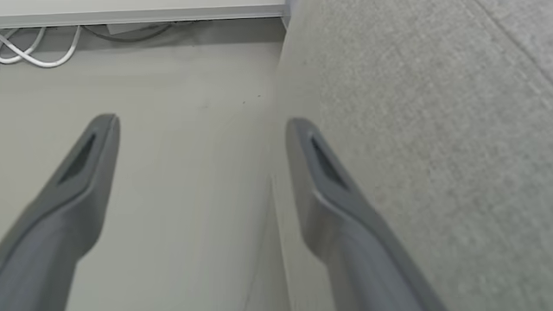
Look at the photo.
(1) What's the depth to the spot at pixel (378, 60)?
Solution: 180 millimetres
(2) What's the depth to the spot at pixel (185, 250)?
Solution: 436 millimetres
(3) Check whether the distance from the camera to the spot at pixel (37, 140) exceeds 700 millimetres. Answer yes or no.
Solution: no
(4) Does the spot at pixel (66, 96) fall at a range of less than 300 millimetres from the camera? Answer yes or no.
Solution: no
(5) I'd like the distance from the camera to the spot at pixel (509, 39).
Solution: 141 millimetres
